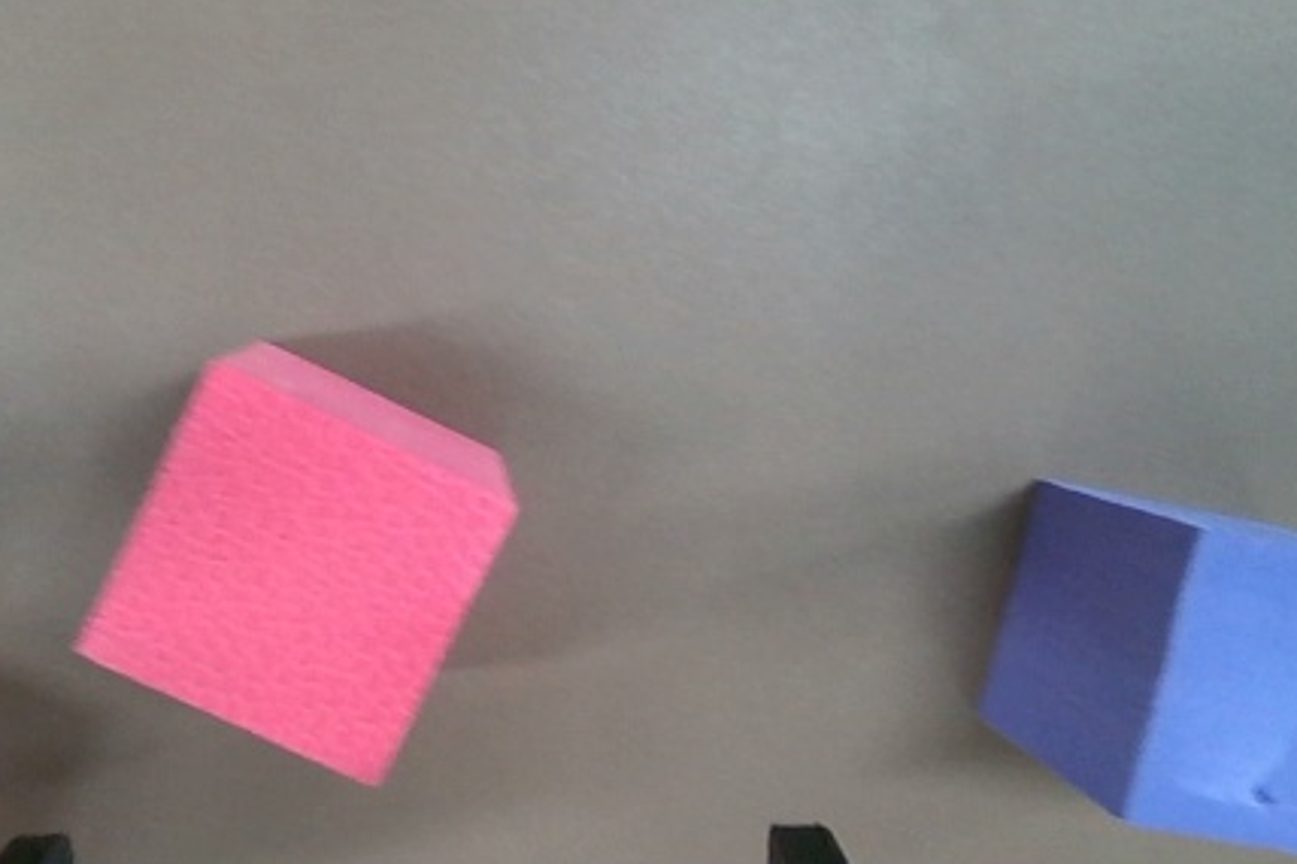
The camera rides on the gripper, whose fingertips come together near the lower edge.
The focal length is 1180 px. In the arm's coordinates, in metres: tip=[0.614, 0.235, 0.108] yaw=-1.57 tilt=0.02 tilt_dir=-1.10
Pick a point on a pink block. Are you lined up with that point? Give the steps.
Pink block: pixel (316, 538)
Going straight down, the gripper lands at: (434, 719)
Offset right in the image ≈ -0.020 m
Offset up in the image ≈ 0.034 m
Image right, in the arm's axes = (cos(yaw), sin(yaw)) = (cos(-1.57), sin(-1.57)) = (0.001, -1.000)
Image up, in the arm's axes = (-sin(yaw), cos(yaw)) = (1.000, 0.001)
Move = offset right × image right + offset up × image up = -0.020 × (0.001, -1.000) + 0.034 × (1.000, 0.001) = (0.034, 0.020) m
Goal = tip + move = (0.614, 0.235) + (0.034, 0.020) = (0.648, 0.255) m
Distance to move = √(0.034² + 0.020²) = 0.039 m
Lined up (within 0.02 m)? 0.039 ≥ 0.02, so no
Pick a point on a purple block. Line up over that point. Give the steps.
Purple block: pixel (1231, 677)
Going straight down, the gripper lands at: (434, 719)
Offset right in the image ≈ 0.155 m
Offset up in the image ≈ 0.001 m
Image right, in the arm's axes = (cos(yaw), sin(yaw)) = (cos(-1.57), sin(-1.57)) = (0.001, -1.000)
Image up, in the arm's axes = (-sin(yaw), cos(yaw)) = (1.000, 0.001)
Move = offset right × image right + offset up × image up = 0.155 × (0.001, -1.000) + 0.001 × (1.000, 0.001) = (0.001, -0.155) m
Goal = tip + move = (0.614, 0.235) + (0.001, -0.155) = (0.615, 0.080) m
Distance to move = √(0.001² + (-0.155)²) = 0.155 m
Lined up to begin with (within 0.02 m)? 0.155 ≥ 0.02, so no
